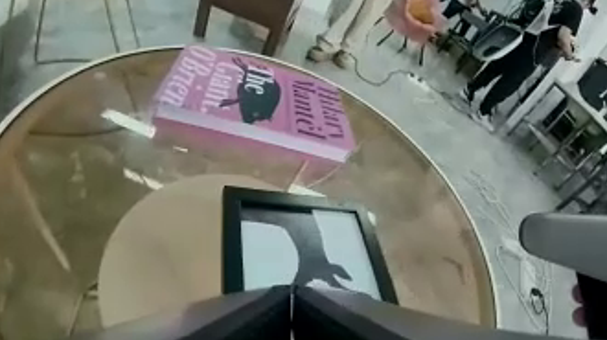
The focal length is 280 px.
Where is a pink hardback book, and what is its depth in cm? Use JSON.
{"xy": [254, 107], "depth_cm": 32.5}
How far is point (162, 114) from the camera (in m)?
0.283
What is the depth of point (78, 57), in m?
0.975
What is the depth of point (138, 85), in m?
0.356
